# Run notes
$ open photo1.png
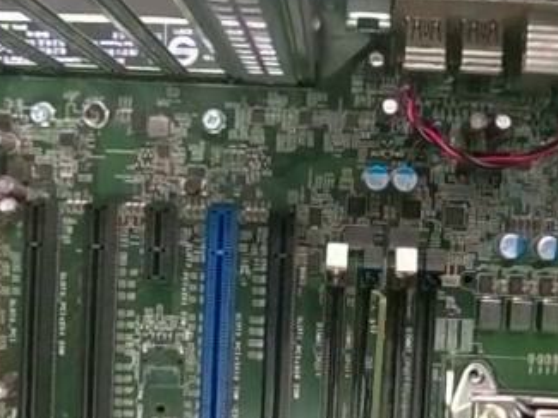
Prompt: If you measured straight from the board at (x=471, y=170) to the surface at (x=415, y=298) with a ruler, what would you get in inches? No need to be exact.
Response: 2 inches

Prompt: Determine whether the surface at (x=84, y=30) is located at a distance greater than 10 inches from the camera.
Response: no

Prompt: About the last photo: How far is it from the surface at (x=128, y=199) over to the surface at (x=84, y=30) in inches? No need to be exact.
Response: 3 inches

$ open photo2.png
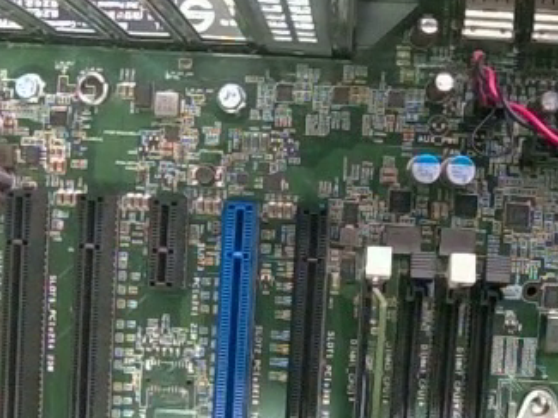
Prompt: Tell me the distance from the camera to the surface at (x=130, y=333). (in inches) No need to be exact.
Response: 8 inches

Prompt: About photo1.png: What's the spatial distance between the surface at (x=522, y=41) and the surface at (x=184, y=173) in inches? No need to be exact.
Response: 5 inches

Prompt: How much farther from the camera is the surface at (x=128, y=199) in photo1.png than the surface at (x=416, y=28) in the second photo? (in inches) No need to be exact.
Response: 2 inches

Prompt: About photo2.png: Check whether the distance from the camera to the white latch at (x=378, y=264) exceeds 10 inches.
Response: no

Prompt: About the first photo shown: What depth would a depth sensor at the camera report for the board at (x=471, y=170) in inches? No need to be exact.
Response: 9 inches

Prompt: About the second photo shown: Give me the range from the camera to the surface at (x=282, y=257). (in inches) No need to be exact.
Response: 8 inches

